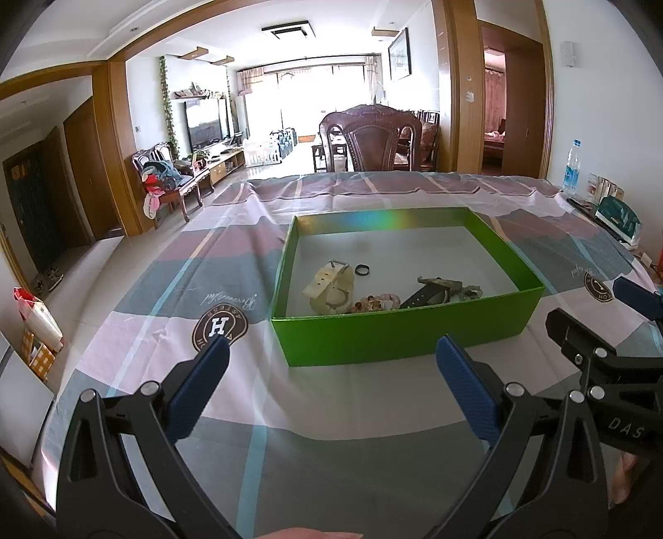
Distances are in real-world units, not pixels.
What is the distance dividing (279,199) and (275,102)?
5.483m

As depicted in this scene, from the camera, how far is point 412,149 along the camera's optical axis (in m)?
1.003

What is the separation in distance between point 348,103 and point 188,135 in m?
3.446

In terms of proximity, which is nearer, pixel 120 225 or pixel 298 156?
pixel 120 225

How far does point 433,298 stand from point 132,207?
3.349 meters

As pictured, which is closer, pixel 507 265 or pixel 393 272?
pixel 507 265

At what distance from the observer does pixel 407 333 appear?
0.700 feet

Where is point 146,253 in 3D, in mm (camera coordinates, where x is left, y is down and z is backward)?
(1885, -91, -2101)

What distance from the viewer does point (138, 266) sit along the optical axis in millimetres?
1911

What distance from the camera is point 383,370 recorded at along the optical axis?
0.232 m

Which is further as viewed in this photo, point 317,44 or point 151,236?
point 317,44

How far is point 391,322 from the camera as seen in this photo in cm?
20.3

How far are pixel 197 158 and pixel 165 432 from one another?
401.6 cm

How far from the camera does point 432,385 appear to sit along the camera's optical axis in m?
0.209

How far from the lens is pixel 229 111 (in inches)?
174.73

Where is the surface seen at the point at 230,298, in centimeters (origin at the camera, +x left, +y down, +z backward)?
(14.0, 4.9, -33.2)

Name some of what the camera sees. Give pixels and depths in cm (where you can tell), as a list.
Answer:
- cream strap watch (332, 288)
- checked tablecloth (174, 274): 39.5 cm

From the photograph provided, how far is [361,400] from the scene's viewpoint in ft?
0.678
